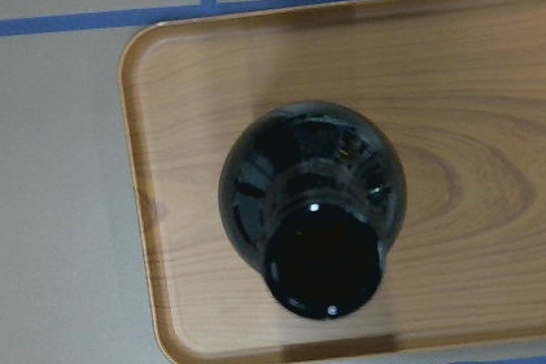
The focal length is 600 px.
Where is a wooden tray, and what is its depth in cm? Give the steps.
Pixel: (494, 84)
Edges: (367, 0), (406, 349)
Apparent size = sqrt((406 - 367)^2 + (349 - 0)^2) = 351 px
Real size ≈ 22.5 cm
Distance from the camera = focal length * real size / apparent size = 600 * 22.5 / 351 = 38.5 cm
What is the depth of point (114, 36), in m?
0.37
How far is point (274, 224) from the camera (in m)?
0.17
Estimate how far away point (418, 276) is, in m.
0.39
